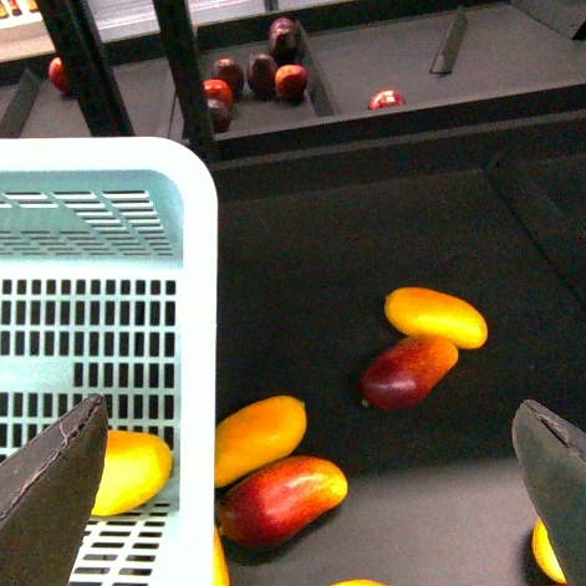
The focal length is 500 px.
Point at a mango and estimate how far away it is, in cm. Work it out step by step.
Pixel: (419, 311)
Edge pixels: (386, 304), (486, 329)
Size in pixels = sqrt((486 - 386)**2 + (329 - 304)**2) = 103 px
Real size ~ 11.6 cm
Distance from the camera = focal length * real size / size in pixels = 500 * 11.6 / 103 = 56.3 cm
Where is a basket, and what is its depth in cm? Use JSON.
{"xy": [42, 268], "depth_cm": 46.8}
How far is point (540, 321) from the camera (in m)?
0.61
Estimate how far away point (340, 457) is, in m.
0.51
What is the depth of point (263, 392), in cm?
57.0
